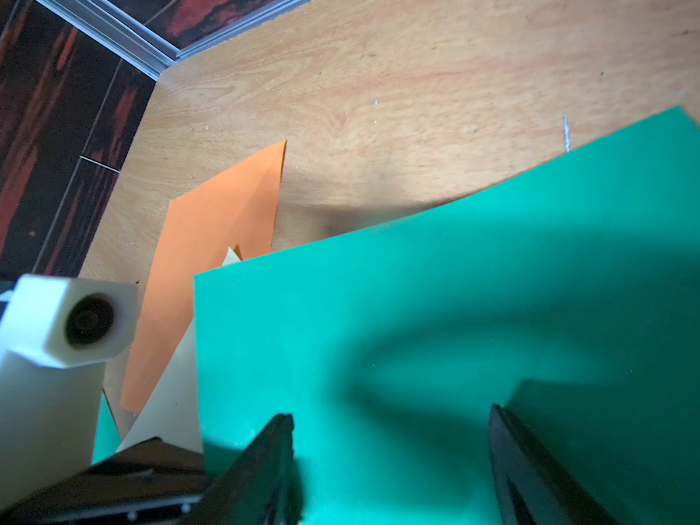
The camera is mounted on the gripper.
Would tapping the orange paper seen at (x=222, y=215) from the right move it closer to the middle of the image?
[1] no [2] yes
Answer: [1]
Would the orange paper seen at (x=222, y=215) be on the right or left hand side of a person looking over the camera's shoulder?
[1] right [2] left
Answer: [2]
